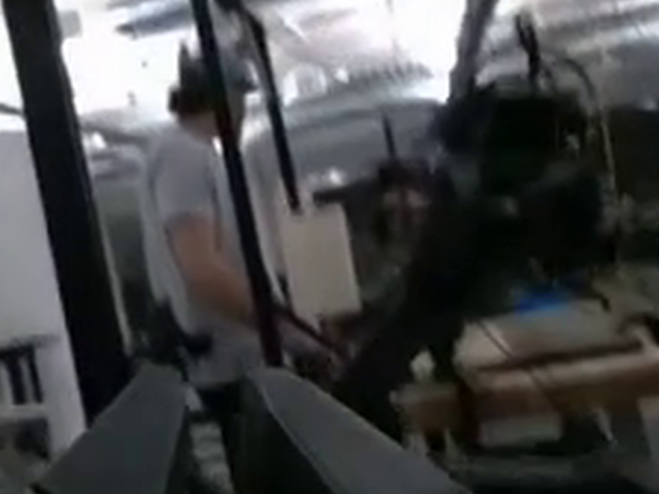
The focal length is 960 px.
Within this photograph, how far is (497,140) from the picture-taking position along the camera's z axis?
26.45 inches

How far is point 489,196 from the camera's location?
2.119 feet

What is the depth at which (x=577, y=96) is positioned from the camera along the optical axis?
67.7 cm

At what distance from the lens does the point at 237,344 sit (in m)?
2.307

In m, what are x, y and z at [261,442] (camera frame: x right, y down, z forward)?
(-0.007, 0.020, 0.097)

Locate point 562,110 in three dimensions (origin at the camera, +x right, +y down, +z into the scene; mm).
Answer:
(147, -89, 671)

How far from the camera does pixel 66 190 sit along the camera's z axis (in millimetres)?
749

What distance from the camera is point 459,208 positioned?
66.5cm

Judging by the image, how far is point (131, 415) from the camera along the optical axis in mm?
88

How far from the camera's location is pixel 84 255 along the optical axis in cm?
75.0

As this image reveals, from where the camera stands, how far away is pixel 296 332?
228.8 centimetres
